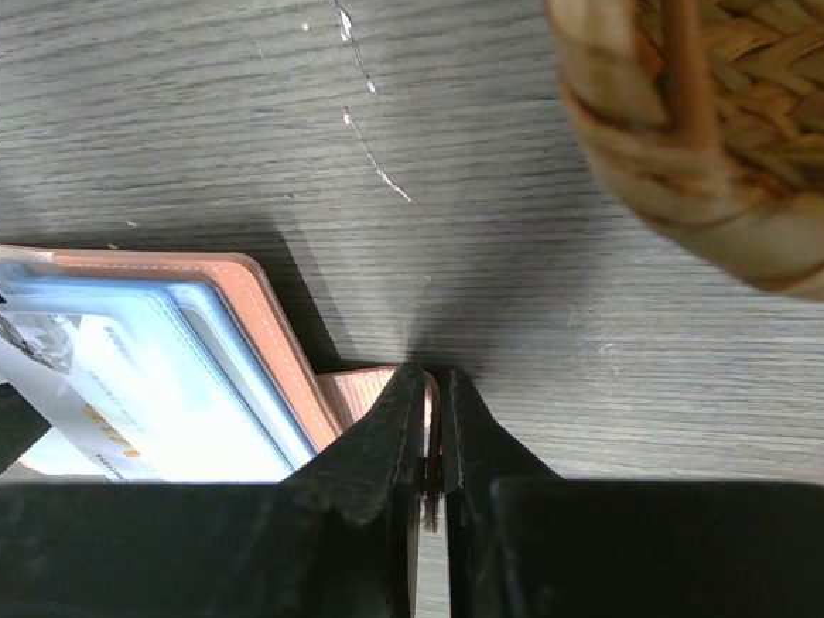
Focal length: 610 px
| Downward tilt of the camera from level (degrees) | 43 degrees |
